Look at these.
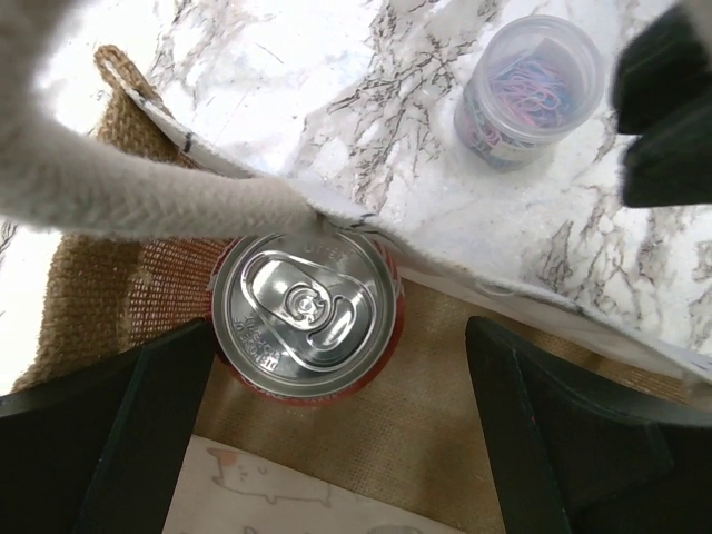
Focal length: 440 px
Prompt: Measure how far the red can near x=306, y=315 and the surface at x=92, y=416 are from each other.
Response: 56 millimetres

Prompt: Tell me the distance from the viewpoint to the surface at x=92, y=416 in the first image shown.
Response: 85 millimetres

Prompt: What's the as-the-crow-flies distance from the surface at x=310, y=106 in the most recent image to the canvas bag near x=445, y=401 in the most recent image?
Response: 186 millimetres

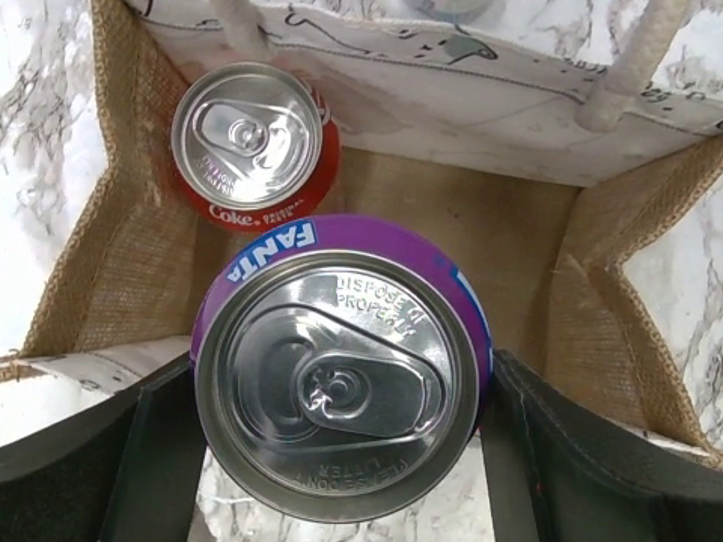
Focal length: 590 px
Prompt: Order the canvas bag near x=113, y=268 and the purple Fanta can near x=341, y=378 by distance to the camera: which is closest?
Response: the purple Fanta can

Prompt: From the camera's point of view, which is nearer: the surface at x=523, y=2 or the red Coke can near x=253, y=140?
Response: the red Coke can near x=253, y=140

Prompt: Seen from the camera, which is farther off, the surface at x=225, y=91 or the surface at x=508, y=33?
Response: the surface at x=508, y=33

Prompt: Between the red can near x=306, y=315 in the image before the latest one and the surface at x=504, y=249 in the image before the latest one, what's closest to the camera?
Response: the red can near x=306, y=315 in the image before the latest one

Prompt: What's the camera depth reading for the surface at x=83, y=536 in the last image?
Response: 82 millimetres

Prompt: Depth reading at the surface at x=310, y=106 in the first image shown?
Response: 256 millimetres

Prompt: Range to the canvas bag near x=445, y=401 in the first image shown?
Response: 241 millimetres

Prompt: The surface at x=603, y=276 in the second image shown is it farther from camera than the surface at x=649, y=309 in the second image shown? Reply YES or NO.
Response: NO

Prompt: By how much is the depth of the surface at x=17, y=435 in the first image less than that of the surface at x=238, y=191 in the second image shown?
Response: 145 millimetres

